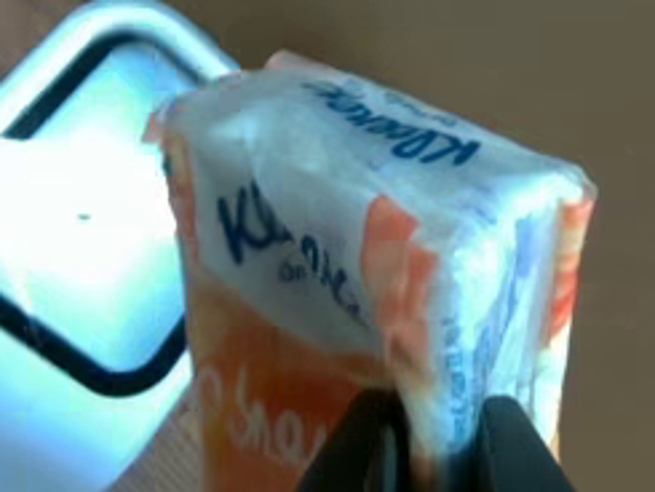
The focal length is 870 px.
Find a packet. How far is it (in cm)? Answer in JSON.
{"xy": [380, 228], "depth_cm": 8.8}
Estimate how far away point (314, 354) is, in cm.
10.1
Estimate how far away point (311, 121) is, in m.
0.10
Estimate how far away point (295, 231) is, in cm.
9.8
